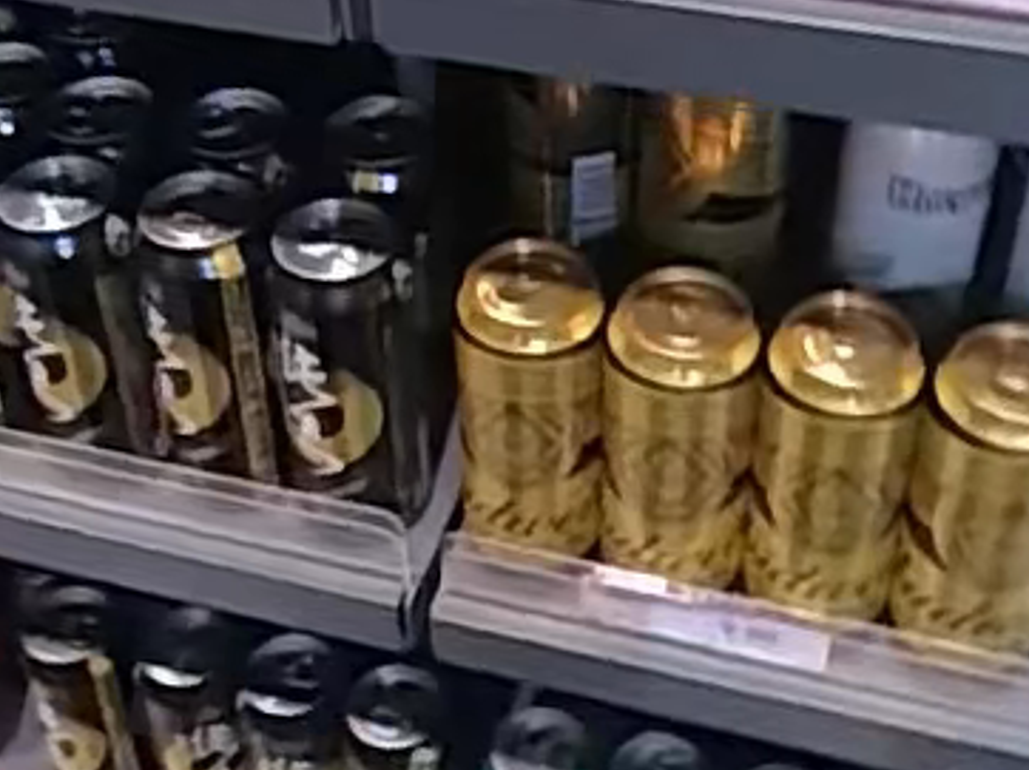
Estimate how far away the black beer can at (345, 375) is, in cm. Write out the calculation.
Opposite edges: (329, 198), (357, 502)
Real size ~ 14.3 cm
Size in pixels = sqrt((357 - 329)**2 + (502 - 198)**2) = 305 px
Focal length ~ 1620 px
Distance from the camera = focal length * real size / size in pixels = 1620 * 14.3 / 305 = 76.0 cm
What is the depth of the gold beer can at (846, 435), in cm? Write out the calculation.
Opposite edges: (857, 291), (809, 613)
Real size ~ 13.8 cm
Size in pixels = sqrt((857 - 809)**2 + (613 - 291)**2) = 326 px
Distance from the camera = focal length * real size / size in pixels = 1620 * 13.8 / 326 = 68.6 cm
